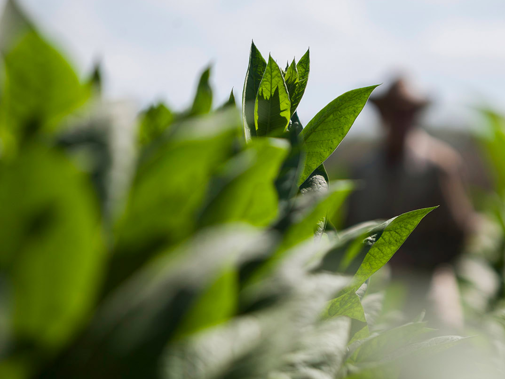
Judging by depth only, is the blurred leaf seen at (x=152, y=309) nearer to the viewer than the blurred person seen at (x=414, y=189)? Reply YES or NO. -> YES
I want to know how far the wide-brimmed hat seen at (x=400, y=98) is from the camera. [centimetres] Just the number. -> 339.2
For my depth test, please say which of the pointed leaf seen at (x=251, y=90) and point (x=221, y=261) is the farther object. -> pointed leaf seen at (x=251, y=90)
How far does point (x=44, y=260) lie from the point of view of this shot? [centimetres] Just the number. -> 72.8
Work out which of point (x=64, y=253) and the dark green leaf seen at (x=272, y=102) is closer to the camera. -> point (x=64, y=253)
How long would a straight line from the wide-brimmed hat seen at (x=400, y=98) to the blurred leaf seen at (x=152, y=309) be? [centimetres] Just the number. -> 281.9
